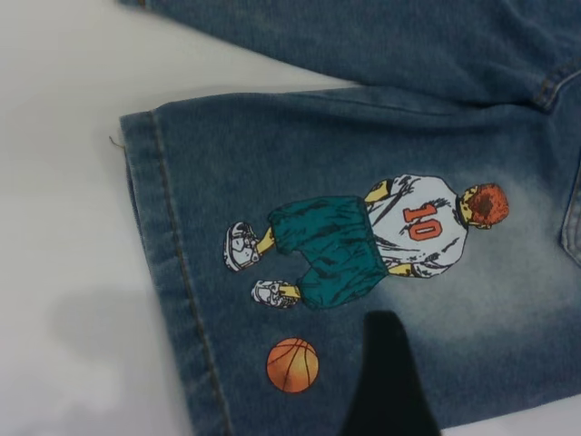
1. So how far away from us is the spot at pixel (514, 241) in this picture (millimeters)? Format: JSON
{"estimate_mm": 299}
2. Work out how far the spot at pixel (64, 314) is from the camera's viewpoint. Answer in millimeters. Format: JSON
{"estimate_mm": 255}
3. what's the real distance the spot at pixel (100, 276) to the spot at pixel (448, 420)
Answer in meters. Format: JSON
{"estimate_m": 0.182}
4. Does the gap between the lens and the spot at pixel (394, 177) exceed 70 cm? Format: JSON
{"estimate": false}
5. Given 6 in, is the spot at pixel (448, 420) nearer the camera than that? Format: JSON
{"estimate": false}
